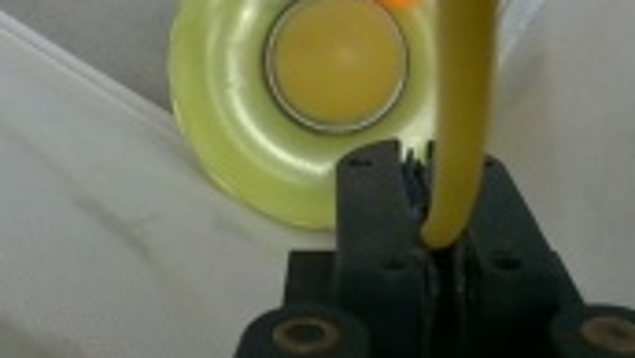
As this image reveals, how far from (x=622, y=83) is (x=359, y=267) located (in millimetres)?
109

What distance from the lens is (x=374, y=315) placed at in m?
0.083

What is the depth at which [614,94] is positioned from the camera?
169 mm

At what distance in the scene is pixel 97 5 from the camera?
0.255m

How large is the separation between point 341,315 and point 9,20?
0.213 meters

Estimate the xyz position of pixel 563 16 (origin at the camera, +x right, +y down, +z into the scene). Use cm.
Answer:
(7.2, -4.8, 23.1)

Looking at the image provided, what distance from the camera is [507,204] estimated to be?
94mm

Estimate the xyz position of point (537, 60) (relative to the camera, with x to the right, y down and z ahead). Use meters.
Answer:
(0.064, -0.034, 0.229)

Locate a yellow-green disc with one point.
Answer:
[234, 112]

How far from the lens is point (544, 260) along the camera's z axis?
82 millimetres

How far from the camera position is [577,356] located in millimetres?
69

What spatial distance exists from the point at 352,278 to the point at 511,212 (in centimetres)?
2.2

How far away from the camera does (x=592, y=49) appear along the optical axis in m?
0.195

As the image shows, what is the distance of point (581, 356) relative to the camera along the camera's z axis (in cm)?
6.9
